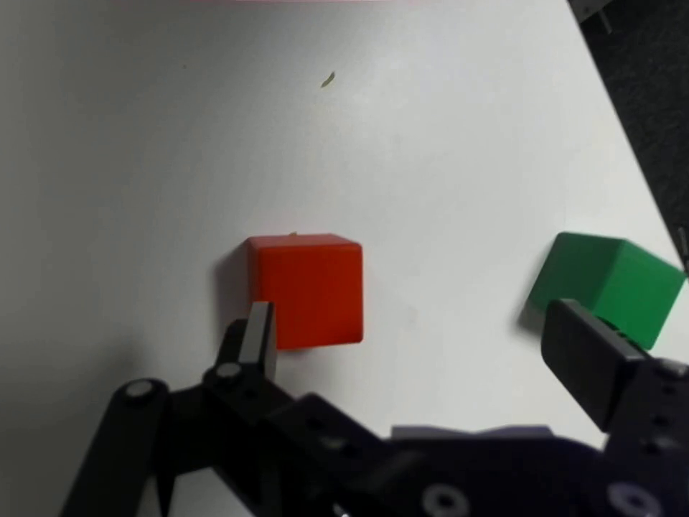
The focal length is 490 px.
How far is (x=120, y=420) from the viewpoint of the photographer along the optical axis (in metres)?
0.10

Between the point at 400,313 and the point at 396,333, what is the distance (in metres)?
0.01

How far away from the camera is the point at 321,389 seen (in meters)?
0.29

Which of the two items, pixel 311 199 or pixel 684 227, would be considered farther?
pixel 684 227

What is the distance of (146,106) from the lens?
0.803 feet

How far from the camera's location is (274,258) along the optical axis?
220mm

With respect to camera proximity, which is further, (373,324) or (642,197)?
(642,197)

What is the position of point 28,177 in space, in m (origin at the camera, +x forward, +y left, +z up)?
(0.233, 0.157, 0.040)

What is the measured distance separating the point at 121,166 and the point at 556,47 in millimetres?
262

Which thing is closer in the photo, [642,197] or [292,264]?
[292,264]

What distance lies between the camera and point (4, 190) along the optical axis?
9.08 inches

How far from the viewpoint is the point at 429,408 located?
1.023 ft

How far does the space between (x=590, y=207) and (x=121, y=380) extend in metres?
0.30

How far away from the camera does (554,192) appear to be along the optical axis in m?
0.32

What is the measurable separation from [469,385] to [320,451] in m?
0.25

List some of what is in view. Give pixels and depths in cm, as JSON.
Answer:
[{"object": "orange block", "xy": [313, 287], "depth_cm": 22.7}]

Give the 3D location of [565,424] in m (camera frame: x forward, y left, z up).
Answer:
(0.342, -0.147, -0.111)

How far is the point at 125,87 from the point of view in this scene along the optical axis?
0.790ft
